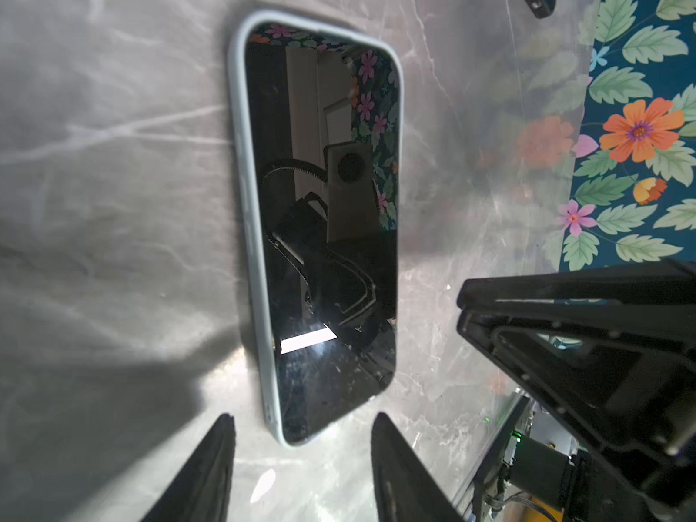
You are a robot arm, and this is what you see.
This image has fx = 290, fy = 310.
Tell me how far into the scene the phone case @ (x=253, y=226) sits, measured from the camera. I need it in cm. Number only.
9.8
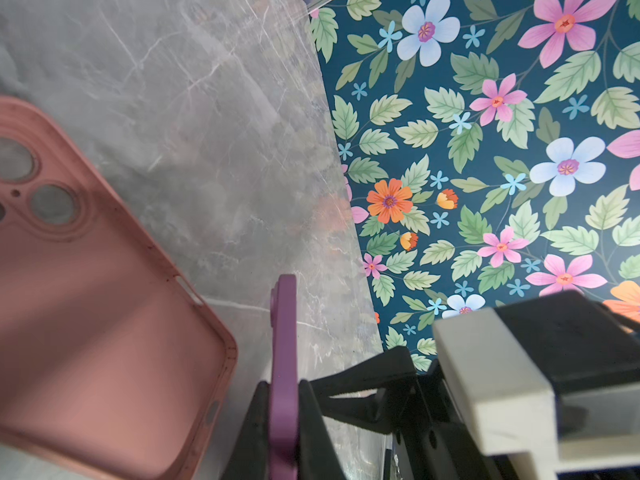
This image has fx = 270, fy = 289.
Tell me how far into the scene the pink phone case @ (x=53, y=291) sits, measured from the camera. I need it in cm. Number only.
8.4
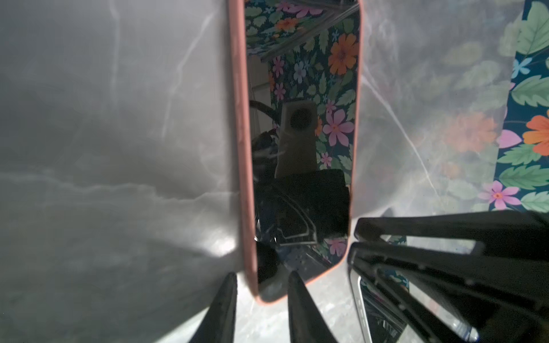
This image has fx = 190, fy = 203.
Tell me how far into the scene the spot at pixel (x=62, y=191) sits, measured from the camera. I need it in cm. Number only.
6.0
